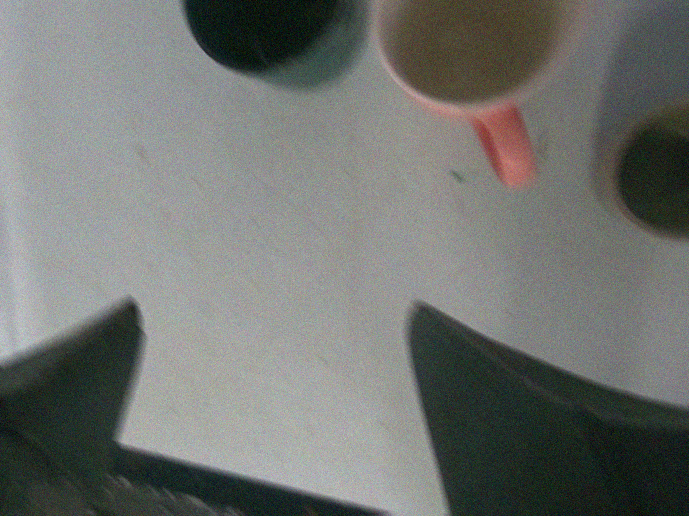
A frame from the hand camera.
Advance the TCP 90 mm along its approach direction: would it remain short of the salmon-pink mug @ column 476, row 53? yes
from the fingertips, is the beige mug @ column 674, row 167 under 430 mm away yes
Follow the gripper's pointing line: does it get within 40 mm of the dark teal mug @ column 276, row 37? yes
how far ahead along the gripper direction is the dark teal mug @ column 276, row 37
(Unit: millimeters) 234 mm
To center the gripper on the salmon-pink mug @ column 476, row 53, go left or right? right
